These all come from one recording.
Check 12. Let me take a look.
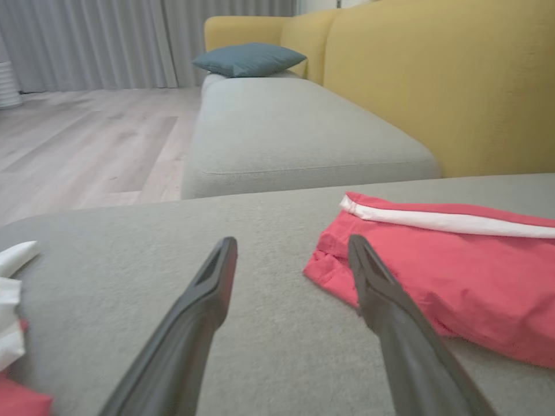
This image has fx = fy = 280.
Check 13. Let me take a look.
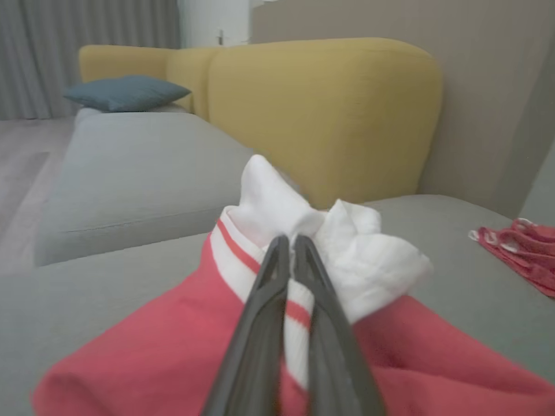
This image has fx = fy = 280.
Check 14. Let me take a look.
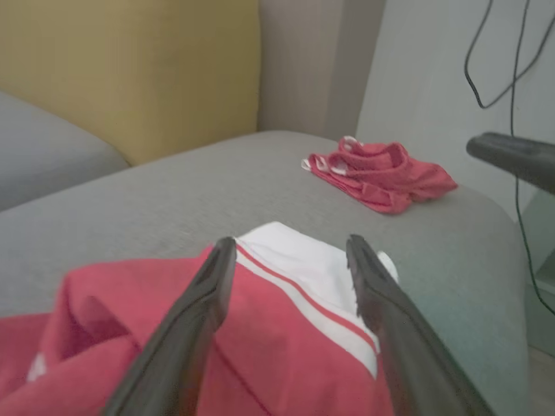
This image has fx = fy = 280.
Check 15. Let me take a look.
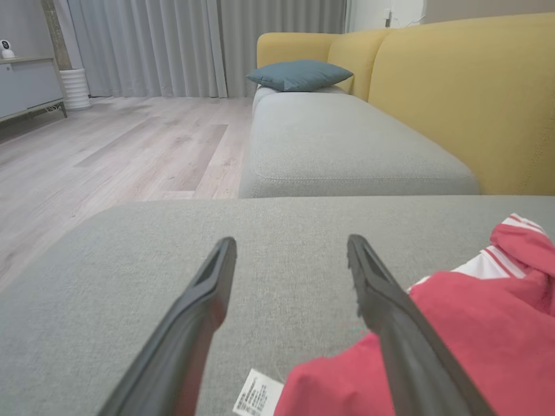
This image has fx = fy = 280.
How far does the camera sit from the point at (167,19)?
approximately 127.9in

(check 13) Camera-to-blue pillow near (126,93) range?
approximately 57.5in

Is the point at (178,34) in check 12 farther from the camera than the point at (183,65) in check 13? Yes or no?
yes

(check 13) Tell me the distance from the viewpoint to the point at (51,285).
approximately 12.2in

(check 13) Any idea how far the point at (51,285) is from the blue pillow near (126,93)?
approximately 56.0in

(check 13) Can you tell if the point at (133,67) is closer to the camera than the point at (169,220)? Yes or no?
no

